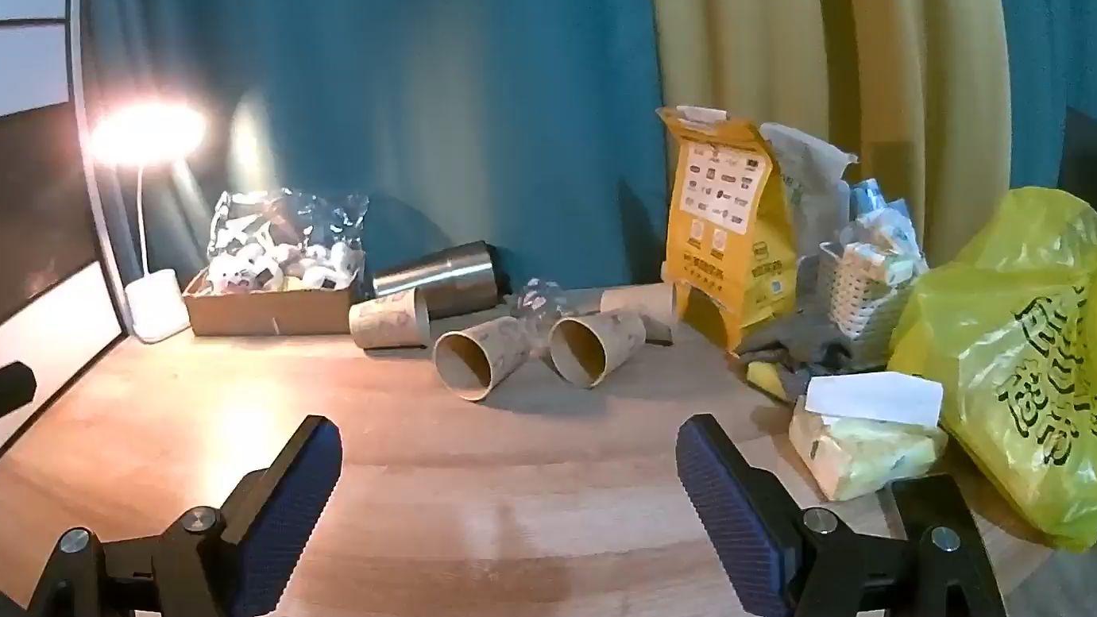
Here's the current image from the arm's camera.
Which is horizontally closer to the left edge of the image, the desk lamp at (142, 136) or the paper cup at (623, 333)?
the desk lamp
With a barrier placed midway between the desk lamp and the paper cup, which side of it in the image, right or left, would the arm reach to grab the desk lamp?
left
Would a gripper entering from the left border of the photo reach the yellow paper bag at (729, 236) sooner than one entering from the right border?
no
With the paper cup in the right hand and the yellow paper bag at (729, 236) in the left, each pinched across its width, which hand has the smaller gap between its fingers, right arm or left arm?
right arm
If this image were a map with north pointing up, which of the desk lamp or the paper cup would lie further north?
the desk lamp
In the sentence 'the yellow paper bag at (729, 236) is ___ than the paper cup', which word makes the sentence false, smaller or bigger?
smaller
